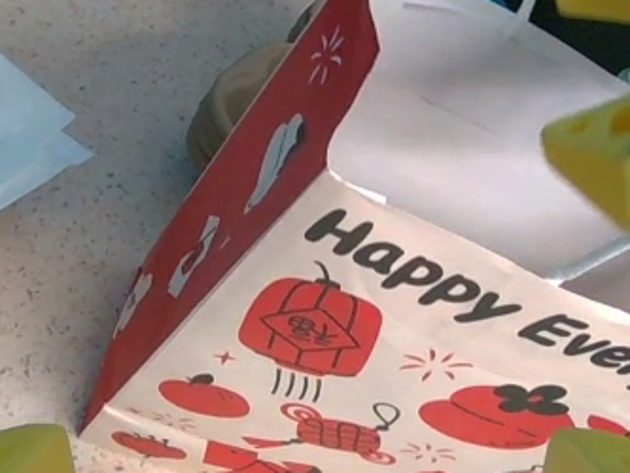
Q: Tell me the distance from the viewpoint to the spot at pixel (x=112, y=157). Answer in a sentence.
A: I'd estimate 0.474 m.
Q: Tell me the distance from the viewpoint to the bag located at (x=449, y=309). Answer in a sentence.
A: I'd estimate 0.224 m.
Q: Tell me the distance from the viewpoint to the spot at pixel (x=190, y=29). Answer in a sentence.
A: I'd estimate 0.569 m.
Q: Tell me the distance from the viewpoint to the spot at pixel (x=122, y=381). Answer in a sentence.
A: I'd estimate 0.326 m.
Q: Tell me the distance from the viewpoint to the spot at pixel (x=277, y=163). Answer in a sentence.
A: I'd estimate 0.250 m.
